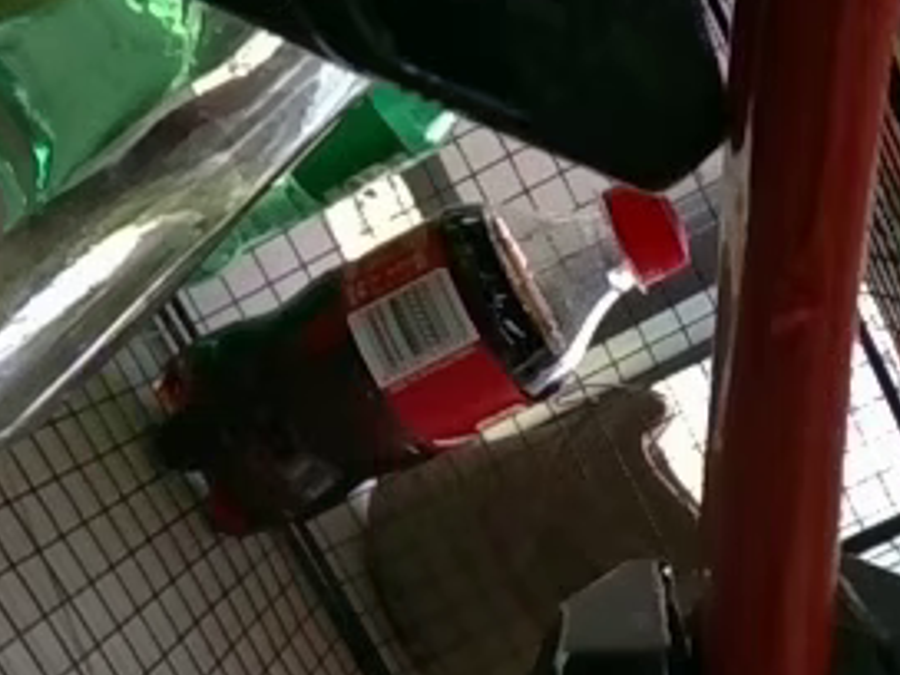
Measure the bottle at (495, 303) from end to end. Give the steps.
True span ≈ 15.3 cm
Endpoints: (177, 469), (673, 211)
Apparent span = √((673 − 177)² + (469 − 211)²) = 559 px
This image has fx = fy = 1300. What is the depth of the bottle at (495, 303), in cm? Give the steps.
Depth = focal length × true span / apparent span = 1300 × 15.3 / 559 = 35.6 cm
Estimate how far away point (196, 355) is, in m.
0.369
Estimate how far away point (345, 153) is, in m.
0.351
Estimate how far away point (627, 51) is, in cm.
7.5
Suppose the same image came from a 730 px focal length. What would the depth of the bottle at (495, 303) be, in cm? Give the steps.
Depth = focal length × true span / apparent span = 730 × 15.3 / 559 = 20.0 cm
